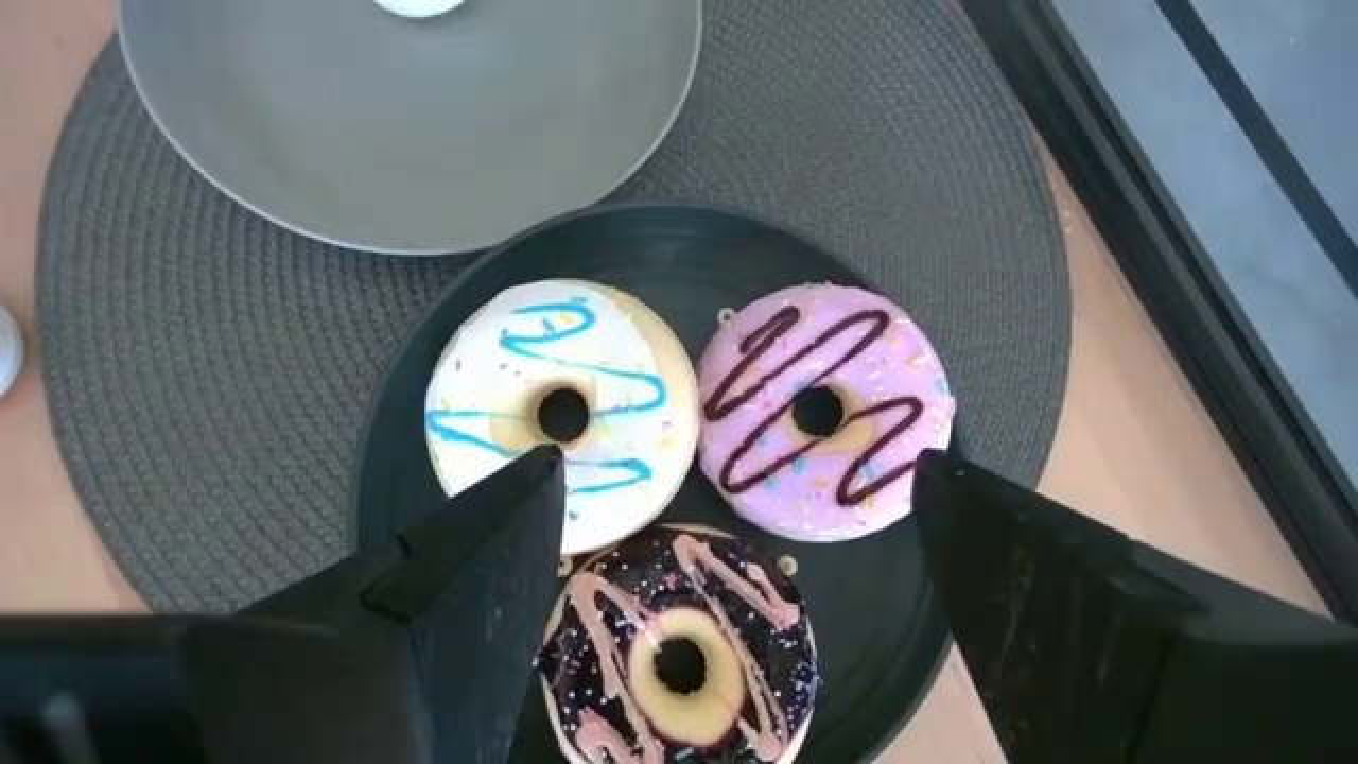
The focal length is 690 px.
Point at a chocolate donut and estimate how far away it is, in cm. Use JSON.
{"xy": [680, 648], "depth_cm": 20.1}
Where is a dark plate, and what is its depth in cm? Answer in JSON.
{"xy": [404, 425], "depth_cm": 21.5}
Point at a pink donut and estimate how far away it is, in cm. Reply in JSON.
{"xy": [824, 414], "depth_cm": 22.2}
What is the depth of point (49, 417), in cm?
21.7
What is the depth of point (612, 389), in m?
0.200
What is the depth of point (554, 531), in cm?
9.5
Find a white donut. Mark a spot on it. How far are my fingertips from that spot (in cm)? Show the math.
Where the fingertips would meet: pixel (744, 502), depth ≈ 10.9 cm
White donut: pixel (563, 414), depth ≈ 20.8 cm
Ahead = object depth - fingertip depth = 20.8 - 10.9 = 9.9 cm
Right of the fingertips ≈ -4.5 cm
Down from the fingertips ≈ -0.9 cm
Straight-line distance = √(ahead² + right² + down²) = √(9.9² + (-4.5)² + (-0.9)²) = 10.9 cm
